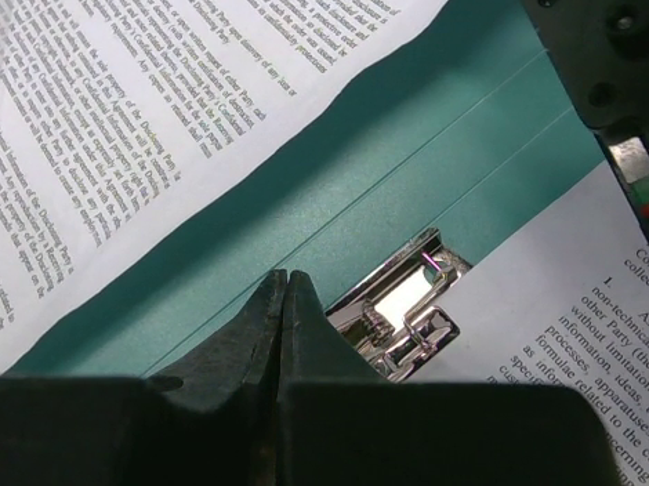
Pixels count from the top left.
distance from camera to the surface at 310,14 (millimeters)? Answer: 194 millimeters or so.
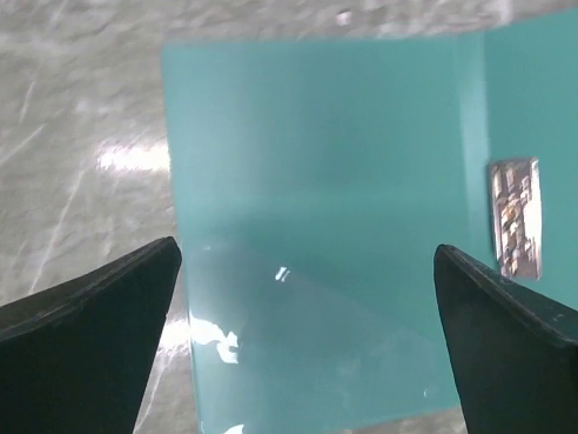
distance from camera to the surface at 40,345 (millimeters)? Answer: 82 millimeters or so.
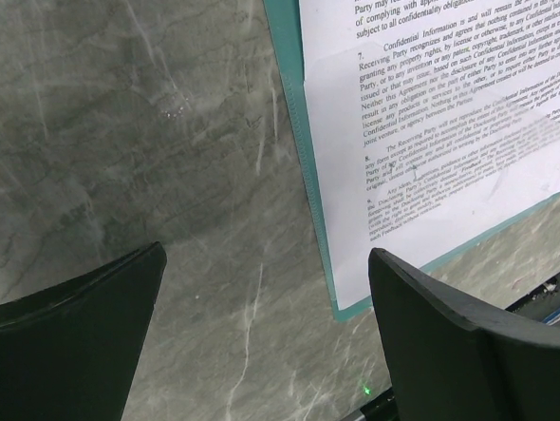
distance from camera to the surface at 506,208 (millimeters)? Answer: 260 millimeters or so.
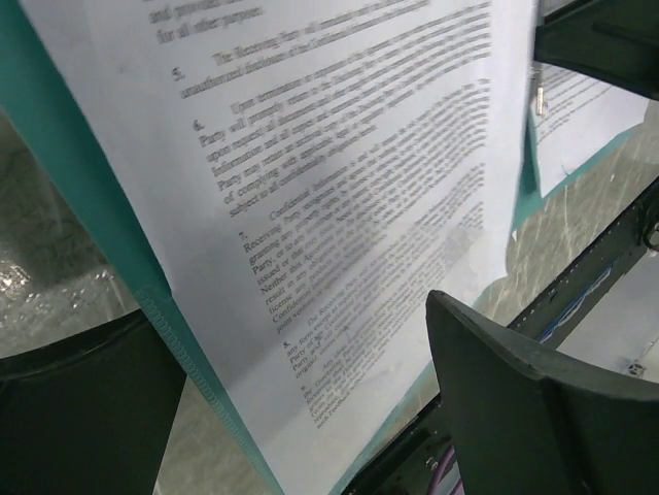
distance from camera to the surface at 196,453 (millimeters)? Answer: 232 millimeters or so.
